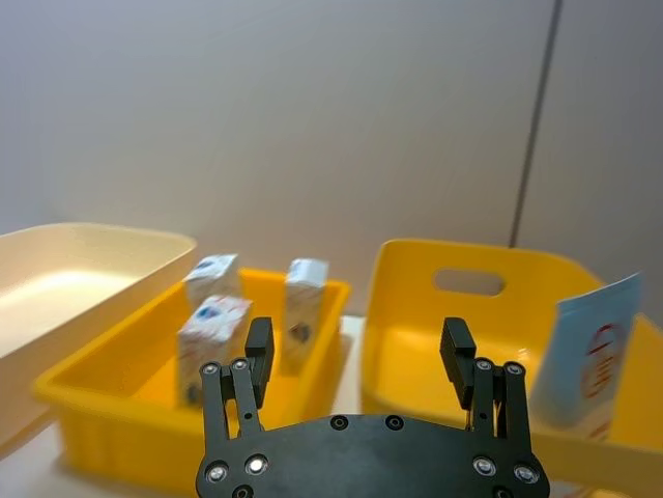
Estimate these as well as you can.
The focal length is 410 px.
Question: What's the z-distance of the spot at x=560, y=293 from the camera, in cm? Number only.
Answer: 42.7

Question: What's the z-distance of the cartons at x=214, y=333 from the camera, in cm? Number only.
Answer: 27.6

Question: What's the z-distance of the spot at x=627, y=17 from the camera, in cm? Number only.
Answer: 38.0

